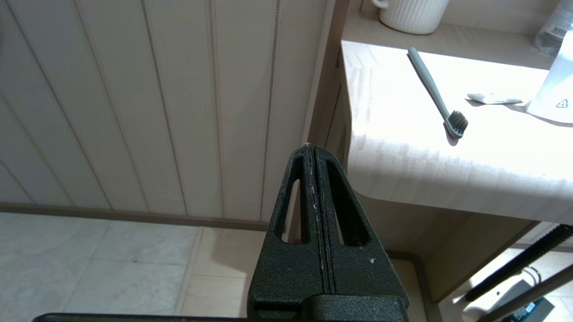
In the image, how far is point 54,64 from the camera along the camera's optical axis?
63.6 centimetres

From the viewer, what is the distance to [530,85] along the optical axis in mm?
333

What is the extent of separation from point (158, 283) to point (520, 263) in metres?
1.072

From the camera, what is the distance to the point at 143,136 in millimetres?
787

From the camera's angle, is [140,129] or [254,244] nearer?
[140,129]

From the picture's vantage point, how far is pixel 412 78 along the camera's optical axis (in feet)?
1.046

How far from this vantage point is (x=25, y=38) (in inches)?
23.37

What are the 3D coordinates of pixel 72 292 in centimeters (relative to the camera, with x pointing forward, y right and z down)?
(93.4, -68.2, 40.8)

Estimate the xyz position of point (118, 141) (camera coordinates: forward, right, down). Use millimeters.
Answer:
(810, -462, -65)

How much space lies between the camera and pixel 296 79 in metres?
0.633

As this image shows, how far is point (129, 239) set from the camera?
3.492ft

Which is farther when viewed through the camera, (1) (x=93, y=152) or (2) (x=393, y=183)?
(1) (x=93, y=152)

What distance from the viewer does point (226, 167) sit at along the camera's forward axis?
86.4cm

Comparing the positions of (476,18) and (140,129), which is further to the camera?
(140,129)

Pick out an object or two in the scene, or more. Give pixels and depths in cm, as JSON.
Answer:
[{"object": "slim grey toothbrush", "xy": [432, 90], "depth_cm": 30.3}]

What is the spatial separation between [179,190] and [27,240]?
59.9 centimetres

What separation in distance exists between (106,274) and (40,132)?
1.635 ft

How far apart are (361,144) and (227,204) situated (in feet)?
2.675
